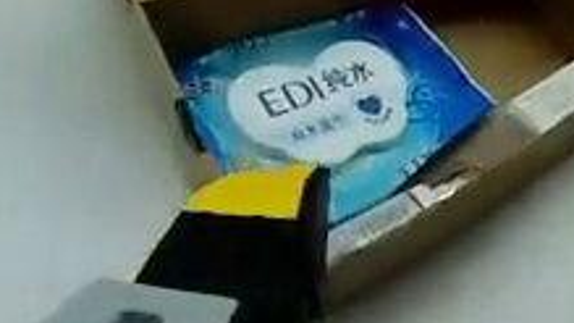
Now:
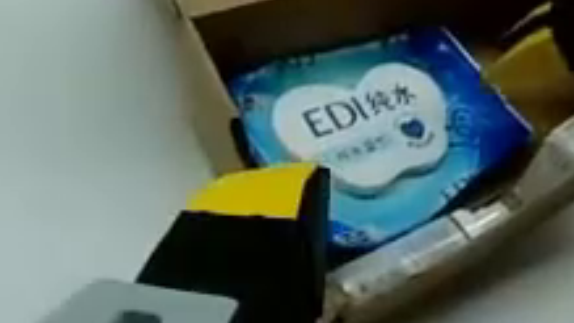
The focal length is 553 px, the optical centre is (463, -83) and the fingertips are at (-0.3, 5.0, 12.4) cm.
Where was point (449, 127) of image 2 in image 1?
[409, 103]
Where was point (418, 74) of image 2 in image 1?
[375, 51]
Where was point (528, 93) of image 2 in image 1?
[489, 65]
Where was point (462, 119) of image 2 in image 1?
[423, 95]
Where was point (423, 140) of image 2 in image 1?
[381, 116]
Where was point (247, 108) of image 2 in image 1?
[204, 91]
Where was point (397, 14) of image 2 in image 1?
out of view
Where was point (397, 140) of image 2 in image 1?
[354, 117]
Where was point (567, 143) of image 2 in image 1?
[527, 112]
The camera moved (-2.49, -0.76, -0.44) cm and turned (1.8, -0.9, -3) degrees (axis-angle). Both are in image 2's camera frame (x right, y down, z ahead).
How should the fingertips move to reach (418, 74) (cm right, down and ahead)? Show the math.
Match in image 1: (375, 51)
Lens distortion: small
With the camera's turn undone = (375, 51) rotated by (-1.8, 0.9, 3) degrees = (376, 65)
Disparity in x = 376 - 418 = -42 px
Pixels from centre = 376 - 463 = -87 px
Depth = (focal length × move right - pixels from centre × move ahead) / disparity = (553 × (-2.49) - (-87) × (-0.44)) / (-42) = (-1376.97 - 38.28) / (-42) = -1415.25 / (-42) = 33.7 cm
Right of the camera ≈ -2.9 cm
Down from the camera ≈ 9.9 cm
From the fingertips = (right, down, depth) - fingertips = (-2.9, 9.9, 33.7) - (-0.3, 5.0, 12.4) = (-2.6, 4.9, 21.3) cm
Between the fingers? no
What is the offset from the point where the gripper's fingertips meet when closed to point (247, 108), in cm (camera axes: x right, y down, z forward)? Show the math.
Match in image 1: (204, 91)
Lens distortion: too large to triangulate
Estimated depth ≈ 26.3 cm
Right of the camera ≈ -11.4 cm
Down from the camera ≈ 10.0 cm
From the fingertips = (right, down, depth) - fingertips = (-11.4, 10.0, 26.3) - (-0.3, 5.0, 12.4) = (-11.1, 5.0, 13.9) cm
Between the fingers? no
